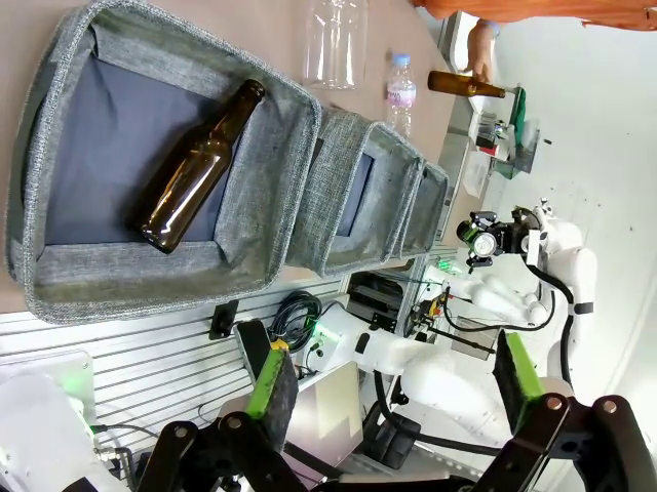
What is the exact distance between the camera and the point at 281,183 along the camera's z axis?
41.8 centimetres

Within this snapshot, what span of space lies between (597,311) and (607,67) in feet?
7.184

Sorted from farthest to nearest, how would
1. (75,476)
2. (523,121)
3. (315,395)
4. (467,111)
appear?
1. (523,121)
2. (467,111)
3. (315,395)
4. (75,476)

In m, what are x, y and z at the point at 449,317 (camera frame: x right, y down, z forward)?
(0.835, 0.456, 2.466)

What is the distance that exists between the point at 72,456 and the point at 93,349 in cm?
17.6

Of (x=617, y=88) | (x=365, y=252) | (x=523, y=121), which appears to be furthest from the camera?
(x=617, y=88)

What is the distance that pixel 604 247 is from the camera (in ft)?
9.025

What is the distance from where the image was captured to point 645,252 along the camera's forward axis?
253.2cm

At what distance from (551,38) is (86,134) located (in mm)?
3260

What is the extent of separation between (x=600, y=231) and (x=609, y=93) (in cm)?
124.3

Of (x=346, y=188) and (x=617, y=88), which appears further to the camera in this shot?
(x=617, y=88)

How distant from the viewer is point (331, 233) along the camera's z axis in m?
0.459

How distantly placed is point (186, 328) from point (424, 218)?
2.246 ft

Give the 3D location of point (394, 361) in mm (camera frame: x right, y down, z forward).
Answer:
(170, 283, 921)

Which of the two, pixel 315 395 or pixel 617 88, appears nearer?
pixel 315 395

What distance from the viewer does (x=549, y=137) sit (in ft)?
9.402

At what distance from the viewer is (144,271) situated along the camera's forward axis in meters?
0.348

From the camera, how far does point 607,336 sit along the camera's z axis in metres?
2.784

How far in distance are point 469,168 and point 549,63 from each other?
1574 millimetres

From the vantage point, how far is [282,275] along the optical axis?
0.580m

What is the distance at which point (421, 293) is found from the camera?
6.817ft

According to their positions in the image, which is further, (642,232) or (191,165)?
(642,232)

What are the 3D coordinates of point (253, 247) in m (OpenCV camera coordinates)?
(-0.091, -0.005, 0.441)
